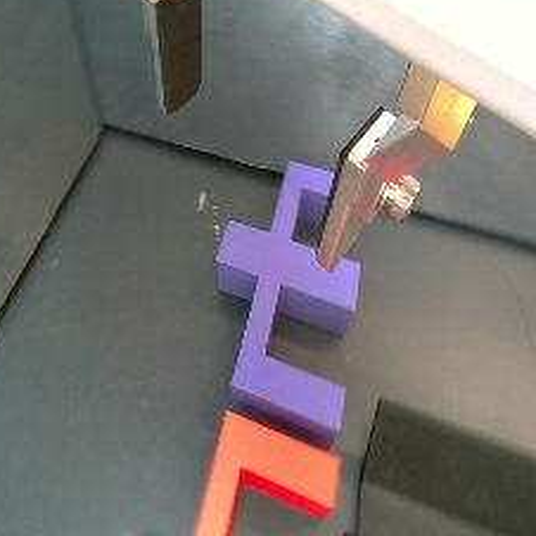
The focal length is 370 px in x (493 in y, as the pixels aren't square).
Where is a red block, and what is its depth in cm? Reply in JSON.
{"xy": [292, 470], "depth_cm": 20.6}
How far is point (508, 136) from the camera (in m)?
0.295
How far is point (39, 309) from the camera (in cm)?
29.2
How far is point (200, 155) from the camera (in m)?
0.368
